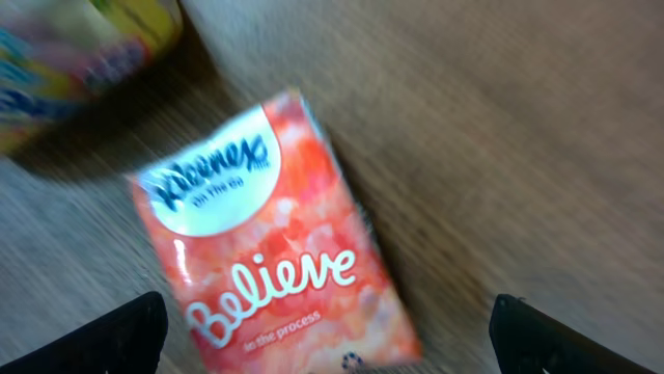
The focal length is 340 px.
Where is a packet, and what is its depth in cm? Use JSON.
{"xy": [266, 247], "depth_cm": 7.9}
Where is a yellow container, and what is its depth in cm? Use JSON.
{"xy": [77, 43], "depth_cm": 8.3}
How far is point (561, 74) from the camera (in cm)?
10.5
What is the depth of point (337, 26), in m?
0.113
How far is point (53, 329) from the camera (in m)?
0.117
